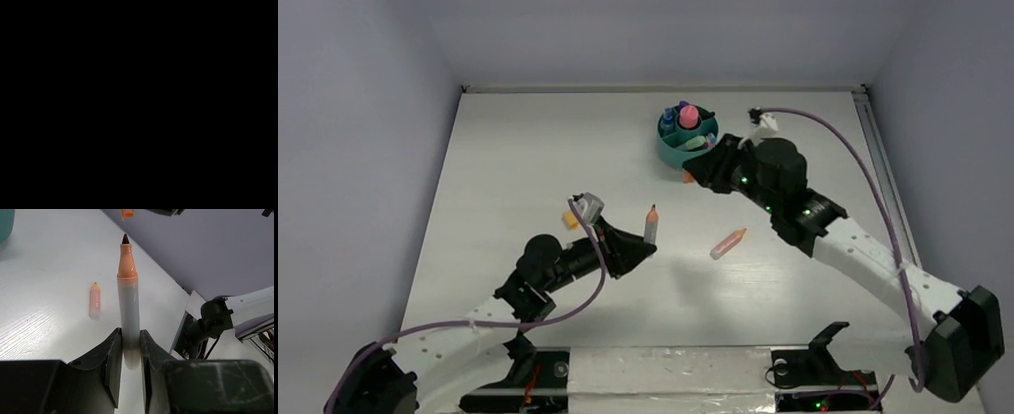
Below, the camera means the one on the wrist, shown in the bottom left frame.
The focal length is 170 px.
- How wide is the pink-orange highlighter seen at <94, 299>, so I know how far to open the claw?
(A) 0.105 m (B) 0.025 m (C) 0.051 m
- B
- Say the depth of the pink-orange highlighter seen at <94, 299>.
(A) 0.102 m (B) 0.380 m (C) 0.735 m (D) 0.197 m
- B
